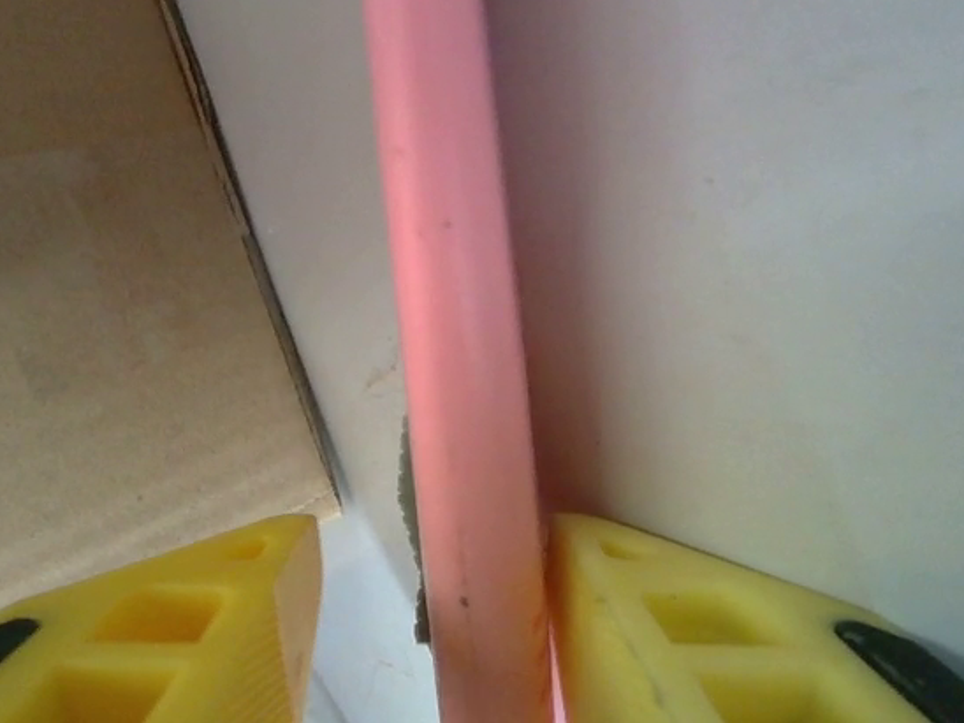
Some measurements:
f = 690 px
Q: To get the pink shaft located at 438,138 over to the box located at 39,171, would it have to go right or left in the image?
A: left
Q: When the box located at 39,171 is the comparison point, does the pink shaft located at 438,138 sit farther from the camera or closer to it?
A: closer
Q: Looking at the photo, should the gripper move up or down to increase its distance from the pink shaft located at 438,138?
A: down
